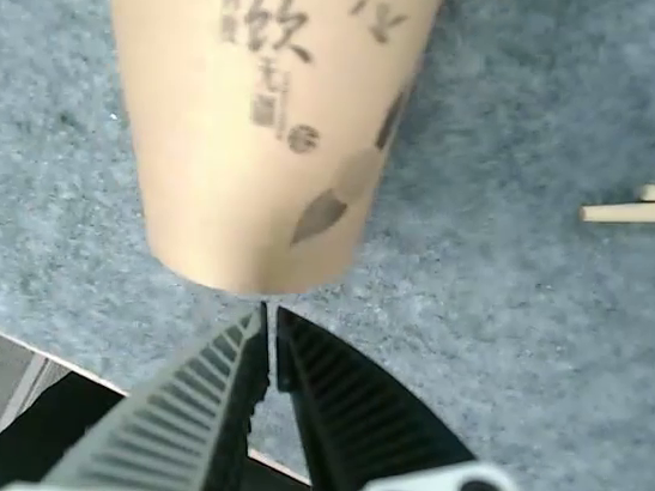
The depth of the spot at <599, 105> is 6.1 in.
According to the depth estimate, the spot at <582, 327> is 7.7 in from the camera.
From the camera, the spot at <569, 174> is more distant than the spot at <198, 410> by 2.8 in.
